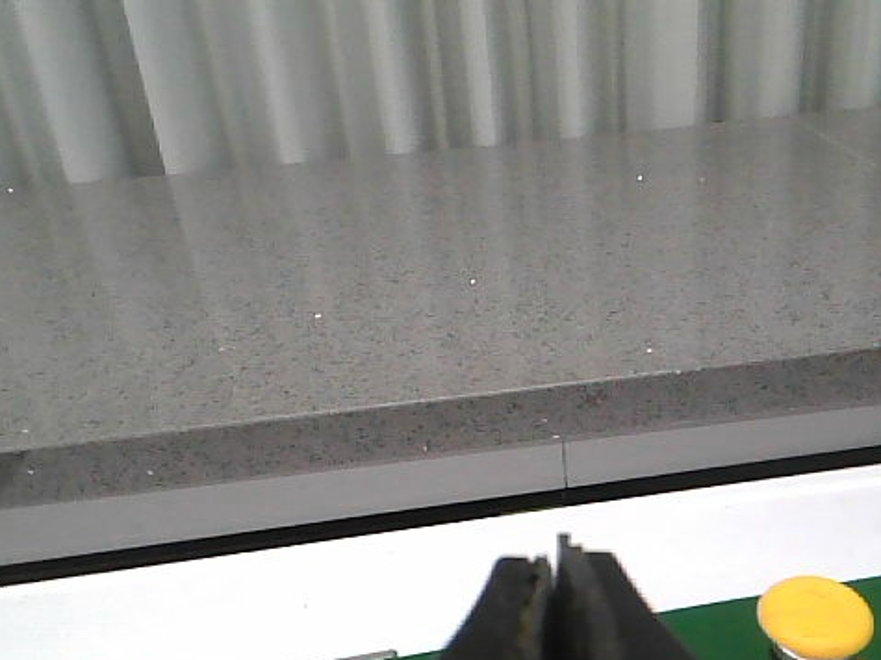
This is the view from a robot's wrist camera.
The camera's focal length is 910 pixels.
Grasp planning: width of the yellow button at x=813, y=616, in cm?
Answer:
Approximately 3.7cm.
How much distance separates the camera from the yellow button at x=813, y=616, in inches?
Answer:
Approximately 12.4in.
